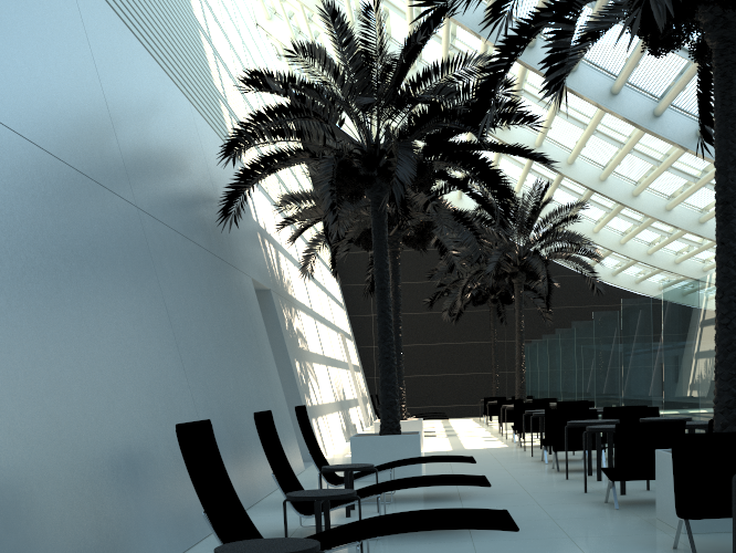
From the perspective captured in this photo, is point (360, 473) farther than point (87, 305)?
Yes

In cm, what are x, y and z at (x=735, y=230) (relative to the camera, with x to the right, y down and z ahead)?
(315, -40, 841)

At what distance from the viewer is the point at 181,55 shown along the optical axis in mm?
16076

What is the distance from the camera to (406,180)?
12.7m

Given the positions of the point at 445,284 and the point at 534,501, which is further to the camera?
the point at 445,284

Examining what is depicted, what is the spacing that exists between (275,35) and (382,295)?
21.0m

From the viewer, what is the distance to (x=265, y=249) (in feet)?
63.5

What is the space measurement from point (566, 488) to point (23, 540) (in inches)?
304

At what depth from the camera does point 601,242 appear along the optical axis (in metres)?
32.2

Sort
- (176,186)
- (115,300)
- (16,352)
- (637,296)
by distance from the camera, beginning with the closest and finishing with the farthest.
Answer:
(16,352)
(115,300)
(176,186)
(637,296)

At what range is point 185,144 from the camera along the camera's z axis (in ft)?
46.0

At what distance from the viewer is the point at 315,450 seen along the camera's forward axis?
11.3 metres

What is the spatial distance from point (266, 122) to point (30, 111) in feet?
22.3

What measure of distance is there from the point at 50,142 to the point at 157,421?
92.8 inches

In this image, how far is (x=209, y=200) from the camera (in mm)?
14587

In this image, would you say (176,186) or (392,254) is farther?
(392,254)

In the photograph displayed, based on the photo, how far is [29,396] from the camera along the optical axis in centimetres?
597

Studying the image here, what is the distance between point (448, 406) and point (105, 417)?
32.0 meters

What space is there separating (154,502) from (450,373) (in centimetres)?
3147

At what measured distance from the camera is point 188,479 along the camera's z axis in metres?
8.81

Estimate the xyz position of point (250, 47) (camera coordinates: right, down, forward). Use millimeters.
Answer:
(-3187, -6101, 28911)

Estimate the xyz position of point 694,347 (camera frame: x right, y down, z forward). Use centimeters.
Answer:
(457, 96, 1339)

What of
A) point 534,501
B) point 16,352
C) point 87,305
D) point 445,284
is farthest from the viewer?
point 445,284
